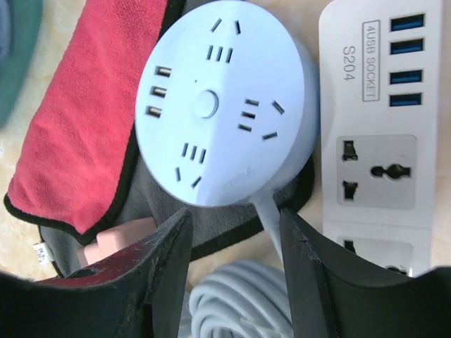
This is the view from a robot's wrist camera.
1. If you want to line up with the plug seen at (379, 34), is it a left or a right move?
right
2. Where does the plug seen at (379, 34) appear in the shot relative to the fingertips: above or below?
above
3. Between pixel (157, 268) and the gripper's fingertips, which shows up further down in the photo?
pixel (157, 268)
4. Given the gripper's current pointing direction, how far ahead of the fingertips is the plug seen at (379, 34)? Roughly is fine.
5 centimetres
